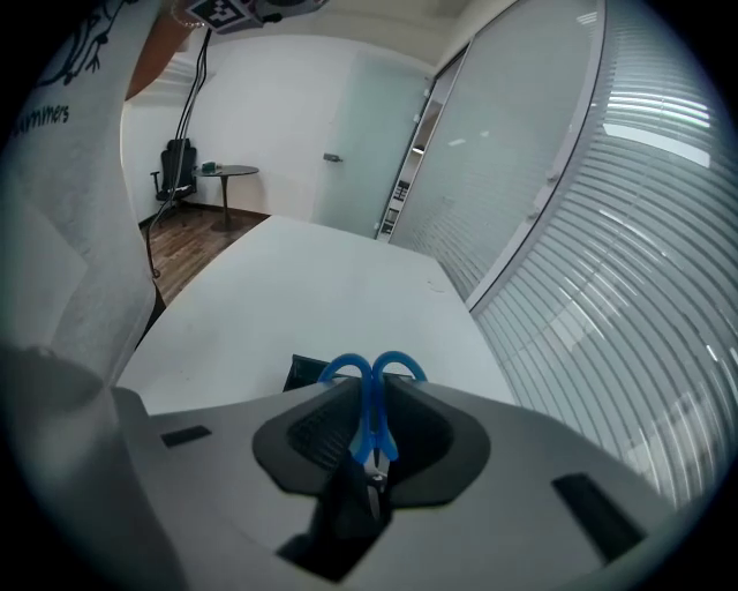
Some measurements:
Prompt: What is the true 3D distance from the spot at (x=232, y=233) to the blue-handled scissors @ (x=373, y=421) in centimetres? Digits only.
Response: 221.1

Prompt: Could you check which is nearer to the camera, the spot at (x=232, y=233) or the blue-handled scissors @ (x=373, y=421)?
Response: blue-handled scissors @ (x=373, y=421)

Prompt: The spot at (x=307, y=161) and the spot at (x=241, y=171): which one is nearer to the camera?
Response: spot at (x=241, y=171)

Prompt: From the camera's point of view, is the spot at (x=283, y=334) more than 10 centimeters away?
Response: yes

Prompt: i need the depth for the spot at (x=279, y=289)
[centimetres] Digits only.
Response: 27.4

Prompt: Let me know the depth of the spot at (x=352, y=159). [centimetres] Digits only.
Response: 164.5

